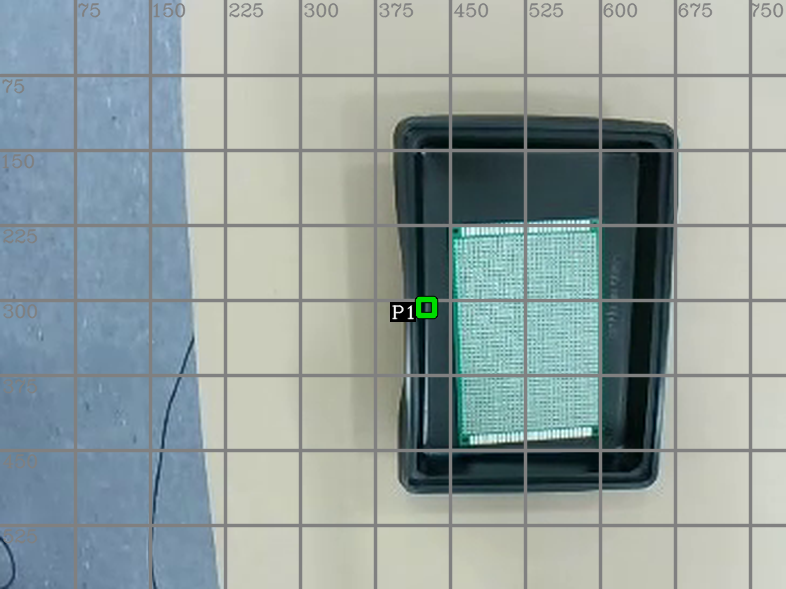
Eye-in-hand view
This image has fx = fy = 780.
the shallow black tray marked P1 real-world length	0.189 meters.
